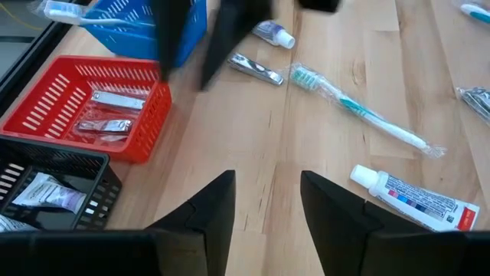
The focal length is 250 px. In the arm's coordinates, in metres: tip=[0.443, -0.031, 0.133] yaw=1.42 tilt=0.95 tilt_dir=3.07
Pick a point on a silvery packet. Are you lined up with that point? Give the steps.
Silvery packet: at (257, 69)
Where the gripper would land if it went straight down: (275, 246)
Gap right in the image ≈ -0.010 m
Gap up in the image ≈ 0.203 m
Image right, in the arm's axes = (cos(yaw), sin(yaw)) = (cos(1.42), sin(1.42)) = (0.150, 0.989)
Image up, in the arm's axes = (-sin(yaw), cos(yaw)) = (-0.989, 0.150)
Move = gap right × image right + gap up × image up = -0.010 × (0.150, 0.989) + 0.203 × (-0.989, 0.150) = (-0.202, 0.021) m
Goal = tip + move = (0.443, -0.031) + (-0.202, 0.021) = (0.241, -0.010) m
Distance to move = √((-0.202)² + 0.021²) = 0.203 m
Lined up (within 0.02 m)? 0.203 ≥ 0.02, so no
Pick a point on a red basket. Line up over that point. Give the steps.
Red basket: at (84, 106)
Where the gripper would land if it went straight down: (275, 246)
Gap right in the image ≈ -0.238 m
Gap up in the image ≈ 0.171 m
Image right, in the arm's axes = (cos(yaw), sin(yaw)) = (cos(1.42), sin(1.42)) = (0.150, 0.989)
Image up, in the arm's axes = (-sin(yaw), cos(yaw)) = (-0.989, 0.150)
Move = gap right × image right + gap up × image up = -0.238 × (0.150, 0.989) + 0.171 × (-0.989, 0.150) = (-0.205, -0.210) m
Goal = tip + move = (0.443, -0.031) + (-0.205, -0.210) = (0.238, -0.241) m
Distance to move = √((-0.205)² + (-0.210)²) = 0.293 m
Already lined up (within 0.02 m)? 0.293 ≥ 0.02, so no
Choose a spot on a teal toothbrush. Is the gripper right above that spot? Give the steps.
Teal toothbrush: at (357, 106)
Where the gripper would land if it went straight down: (275, 246)
Gap right in the image ≈ 0.098 m
Gap up in the image ≈ 0.136 m
Image right, in the arm's axes = (cos(yaw), sin(yaw)) = (cos(1.42), sin(1.42)) = (0.150, 0.989)
Image up, in the arm's axes = (-sin(yaw), cos(yaw)) = (-0.989, 0.150)
Move = gap right × image right + gap up × image up = 0.098 × (0.150, 0.989) + 0.136 × (-0.989, 0.150) = (-0.120, 0.117) m
Goal = tip + move = (0.443, -0.031) + (-0.120, 0.117) = (0.323, 0.086) m
Distance to move = √((-0.120)² + 0.117²) = 0.168 m
Lined up (within 0.02 m)? 0.168 ≥ 0.02, so no
